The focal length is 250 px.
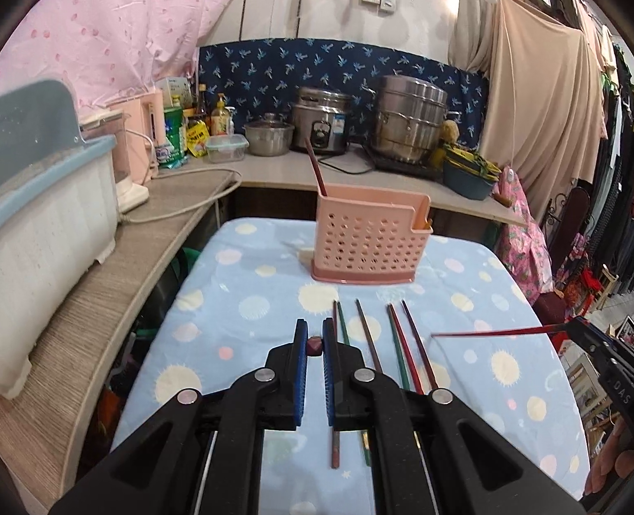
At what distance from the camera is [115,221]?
29.8 cm

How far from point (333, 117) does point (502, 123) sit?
0.881 m

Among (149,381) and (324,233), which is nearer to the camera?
(149,381)

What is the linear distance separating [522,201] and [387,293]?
99.5 centimetres

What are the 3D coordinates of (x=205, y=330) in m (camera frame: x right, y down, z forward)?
(-0.151, 0.099, 0.312)

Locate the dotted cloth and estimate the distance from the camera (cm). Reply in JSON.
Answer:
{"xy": [240, 305], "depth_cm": 35.5}

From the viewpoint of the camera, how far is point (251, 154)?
0.873 m

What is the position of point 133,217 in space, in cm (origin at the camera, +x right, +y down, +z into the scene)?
(-36.6, -8.0, 40.3)

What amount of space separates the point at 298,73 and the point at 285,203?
676 mm

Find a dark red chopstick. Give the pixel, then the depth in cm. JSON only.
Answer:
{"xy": [314, 347], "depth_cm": 11.8}

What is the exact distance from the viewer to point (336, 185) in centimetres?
38.5

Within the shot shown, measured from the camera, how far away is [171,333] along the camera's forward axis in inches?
11.65

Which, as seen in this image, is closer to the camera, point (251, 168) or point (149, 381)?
point (149, 381)

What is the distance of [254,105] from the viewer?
3.454 feet

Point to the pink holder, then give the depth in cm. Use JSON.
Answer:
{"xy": [372, 235], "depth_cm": 36.6}

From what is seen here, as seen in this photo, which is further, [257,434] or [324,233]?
[324,233]

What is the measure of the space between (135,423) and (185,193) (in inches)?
18.42

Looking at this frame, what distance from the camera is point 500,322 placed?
14.07 inches

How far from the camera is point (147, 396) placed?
217 millimetres

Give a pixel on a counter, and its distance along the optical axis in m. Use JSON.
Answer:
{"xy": [108, 288], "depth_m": 0.256}

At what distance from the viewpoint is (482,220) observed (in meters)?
0.859
